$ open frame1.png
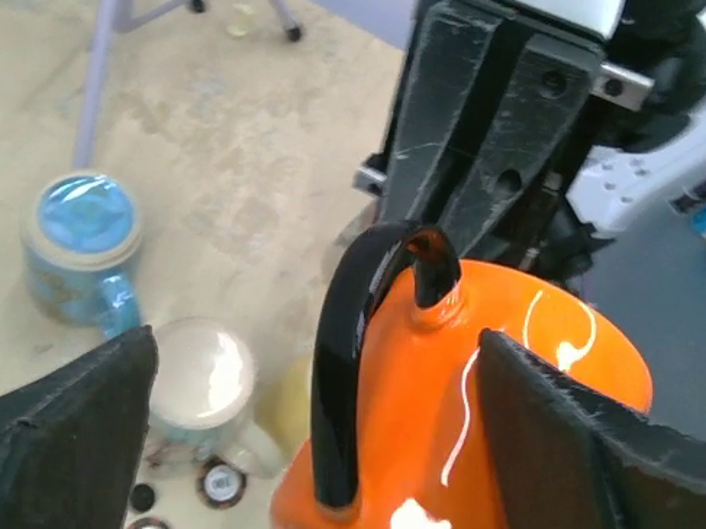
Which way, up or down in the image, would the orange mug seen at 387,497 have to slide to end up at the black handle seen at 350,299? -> Up
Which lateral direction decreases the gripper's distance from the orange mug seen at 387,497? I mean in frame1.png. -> Right
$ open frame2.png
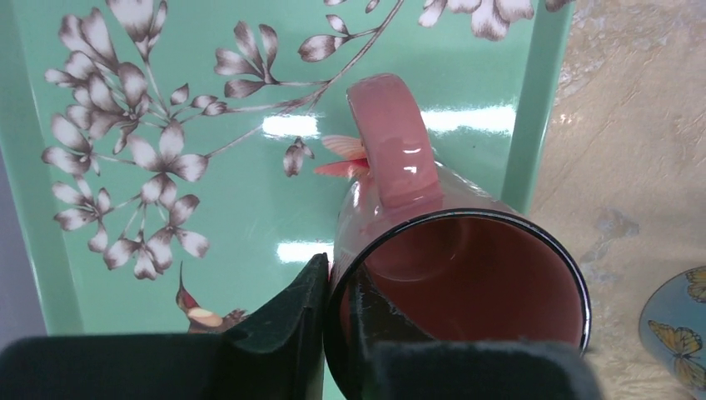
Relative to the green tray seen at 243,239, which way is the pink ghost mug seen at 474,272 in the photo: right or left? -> Right
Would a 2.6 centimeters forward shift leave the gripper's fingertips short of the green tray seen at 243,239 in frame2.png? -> Yep
